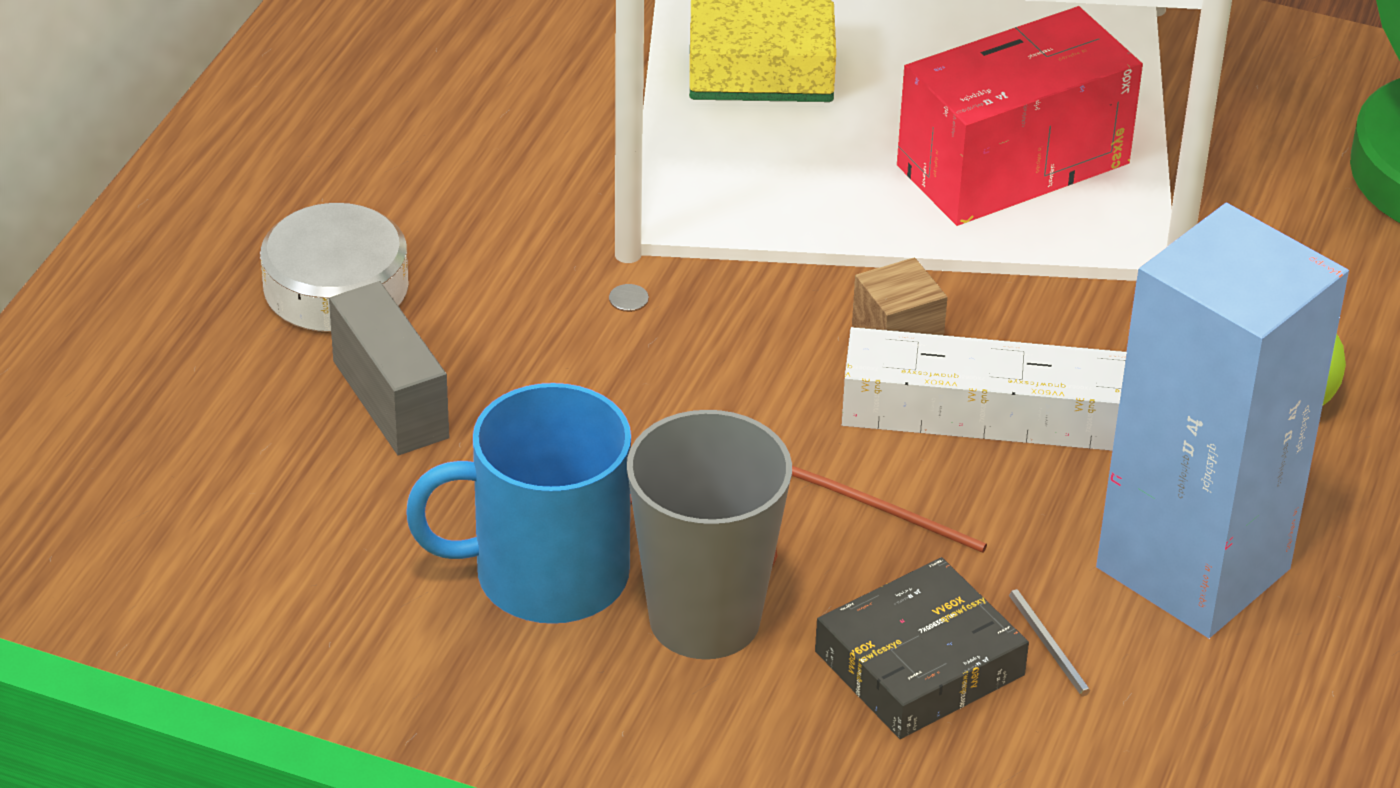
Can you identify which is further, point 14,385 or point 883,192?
point 883,192

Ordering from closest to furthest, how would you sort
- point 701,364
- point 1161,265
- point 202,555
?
point 1161,265
point 202,555
point 701,364

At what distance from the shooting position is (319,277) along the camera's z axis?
1929 mm

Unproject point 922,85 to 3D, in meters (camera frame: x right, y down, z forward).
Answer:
(0.133, -0.184, 1.994)

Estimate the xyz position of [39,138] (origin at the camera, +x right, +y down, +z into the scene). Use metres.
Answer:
(-0.413, -0.160, 2.092)

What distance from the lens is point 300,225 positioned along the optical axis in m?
1.963

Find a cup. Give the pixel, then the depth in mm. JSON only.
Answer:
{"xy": [707, 557], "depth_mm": 1695}

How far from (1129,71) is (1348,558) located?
1.154 ft

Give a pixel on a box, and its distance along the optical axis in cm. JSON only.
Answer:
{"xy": [921, 647], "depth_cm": 173.2}

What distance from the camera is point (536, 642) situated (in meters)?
1.766

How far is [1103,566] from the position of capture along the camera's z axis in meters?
1.810

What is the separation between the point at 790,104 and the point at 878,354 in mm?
273

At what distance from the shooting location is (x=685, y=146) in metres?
2.069

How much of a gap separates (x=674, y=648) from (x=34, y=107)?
597 mm

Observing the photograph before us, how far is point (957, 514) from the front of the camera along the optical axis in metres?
1.845

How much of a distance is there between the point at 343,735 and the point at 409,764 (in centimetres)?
4.0

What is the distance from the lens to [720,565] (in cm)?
170.1

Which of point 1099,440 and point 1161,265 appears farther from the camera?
point 1099,440

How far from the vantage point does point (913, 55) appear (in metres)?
2.143
